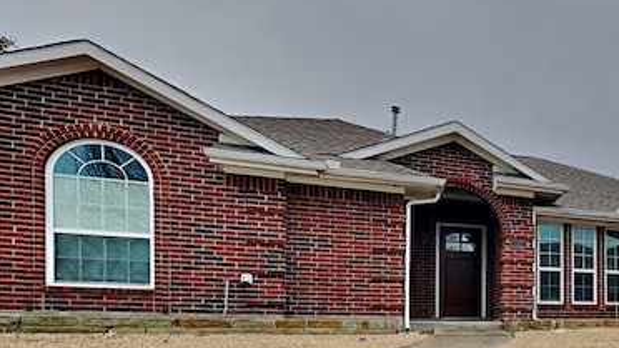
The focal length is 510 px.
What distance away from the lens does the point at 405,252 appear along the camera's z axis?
9496mm

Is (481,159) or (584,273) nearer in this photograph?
(481,159)

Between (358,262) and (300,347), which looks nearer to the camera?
(300,347)

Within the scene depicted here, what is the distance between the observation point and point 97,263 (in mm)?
7211

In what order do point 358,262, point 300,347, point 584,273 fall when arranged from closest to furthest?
1. point 300,347
2. point 358,262
3. point 584,273

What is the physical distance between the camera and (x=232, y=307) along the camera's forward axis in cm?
784

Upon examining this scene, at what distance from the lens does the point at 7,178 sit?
6.93 m

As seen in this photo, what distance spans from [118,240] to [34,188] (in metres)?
1.33

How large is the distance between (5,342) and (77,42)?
13.7ft

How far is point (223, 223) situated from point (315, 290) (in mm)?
2091

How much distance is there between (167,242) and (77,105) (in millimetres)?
2362

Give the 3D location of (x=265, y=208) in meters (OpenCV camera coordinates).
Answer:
(-0.73, 0.58, 8.25)

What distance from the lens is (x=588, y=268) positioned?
1342cm

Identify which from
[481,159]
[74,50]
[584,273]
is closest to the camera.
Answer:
[74,50]

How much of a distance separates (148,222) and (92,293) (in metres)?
1.28

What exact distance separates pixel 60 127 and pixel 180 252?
2469 mm

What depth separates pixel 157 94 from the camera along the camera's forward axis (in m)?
7.75

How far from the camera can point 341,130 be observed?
44.1ft

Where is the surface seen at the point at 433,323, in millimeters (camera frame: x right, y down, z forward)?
(2509, 3056, 10164)

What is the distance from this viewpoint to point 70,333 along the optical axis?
20.7 feet

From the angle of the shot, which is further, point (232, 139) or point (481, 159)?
point (481, 159)

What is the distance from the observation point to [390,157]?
10666mm

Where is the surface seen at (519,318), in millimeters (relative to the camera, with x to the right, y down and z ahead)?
(4678, 3240, 11176)
